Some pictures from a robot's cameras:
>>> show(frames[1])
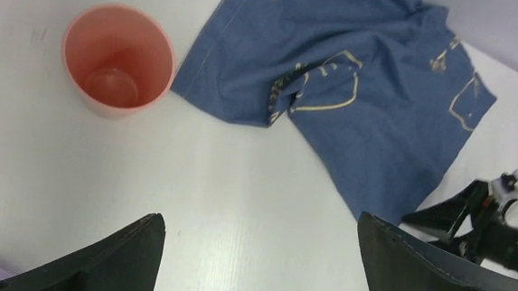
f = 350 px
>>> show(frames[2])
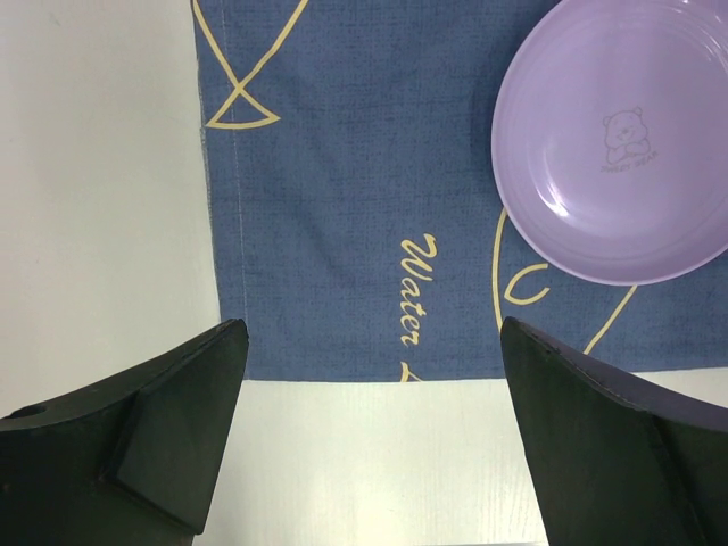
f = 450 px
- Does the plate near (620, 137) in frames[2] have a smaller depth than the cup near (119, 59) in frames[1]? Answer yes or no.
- yes
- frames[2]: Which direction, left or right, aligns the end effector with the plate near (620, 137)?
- right
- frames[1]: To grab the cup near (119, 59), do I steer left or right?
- left
